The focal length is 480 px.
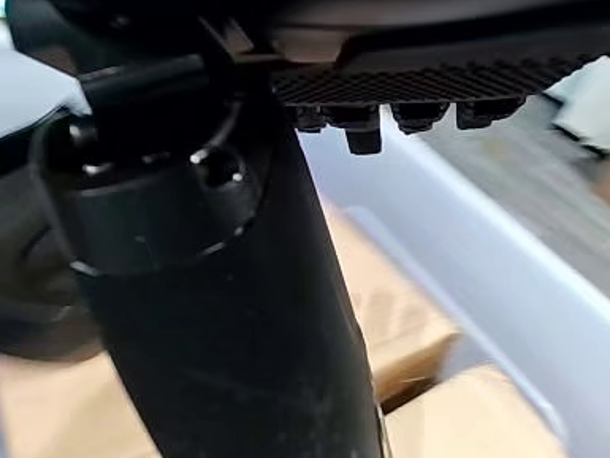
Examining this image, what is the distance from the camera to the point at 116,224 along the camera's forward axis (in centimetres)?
6.3

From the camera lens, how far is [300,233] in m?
0.071

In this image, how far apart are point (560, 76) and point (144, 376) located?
74 mm

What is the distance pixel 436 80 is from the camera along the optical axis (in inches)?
2.60

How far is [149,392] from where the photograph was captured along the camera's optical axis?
7.4cm

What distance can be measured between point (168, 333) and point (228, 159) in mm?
25

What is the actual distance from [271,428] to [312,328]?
1.7cm

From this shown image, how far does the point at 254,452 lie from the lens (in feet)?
0.256

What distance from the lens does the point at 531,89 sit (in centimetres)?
6.9

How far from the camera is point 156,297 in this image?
0.217 ft

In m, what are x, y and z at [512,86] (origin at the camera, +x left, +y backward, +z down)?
(-0.031, -0.068, -0.022)

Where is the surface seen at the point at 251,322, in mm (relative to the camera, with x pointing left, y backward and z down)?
(7, -69, 13)

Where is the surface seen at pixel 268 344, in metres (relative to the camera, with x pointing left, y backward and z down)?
(0.005, -0.071, 0.017)

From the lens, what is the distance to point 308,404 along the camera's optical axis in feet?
0.250

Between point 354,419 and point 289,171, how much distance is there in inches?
1.74

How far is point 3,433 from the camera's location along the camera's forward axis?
0.236 meters

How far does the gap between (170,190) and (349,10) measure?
0.030 m
